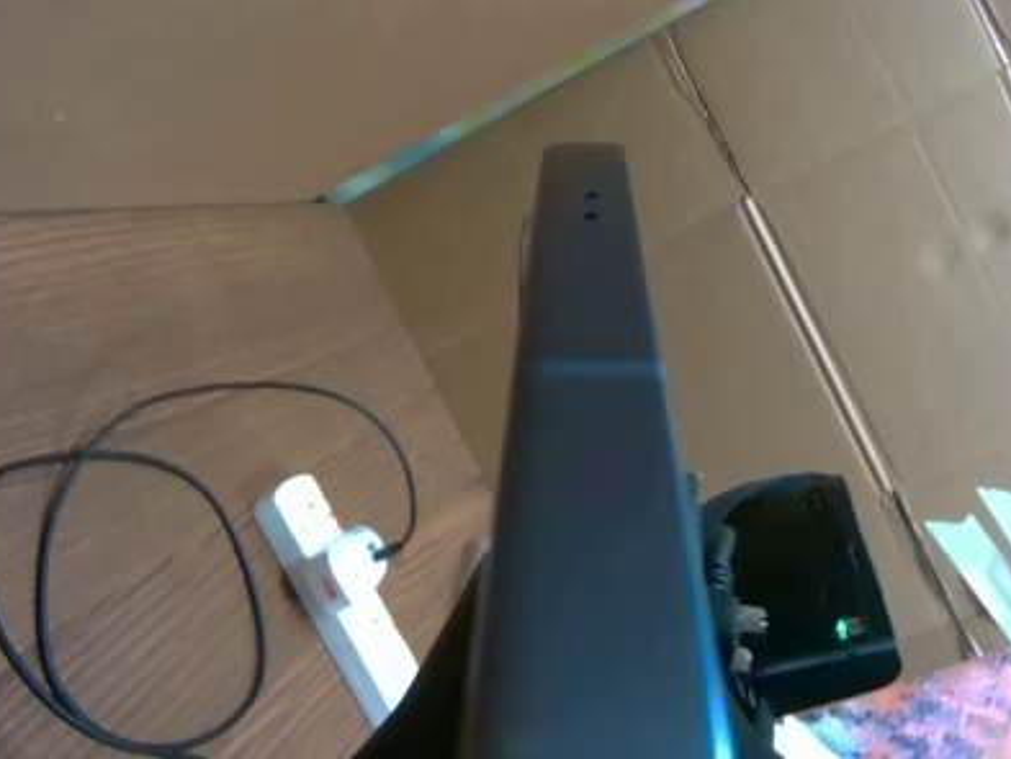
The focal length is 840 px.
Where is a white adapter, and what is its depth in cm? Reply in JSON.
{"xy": [322, 554], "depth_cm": 63.6}
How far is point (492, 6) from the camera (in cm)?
65.8
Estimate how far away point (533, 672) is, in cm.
5.8
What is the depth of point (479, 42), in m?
0.725
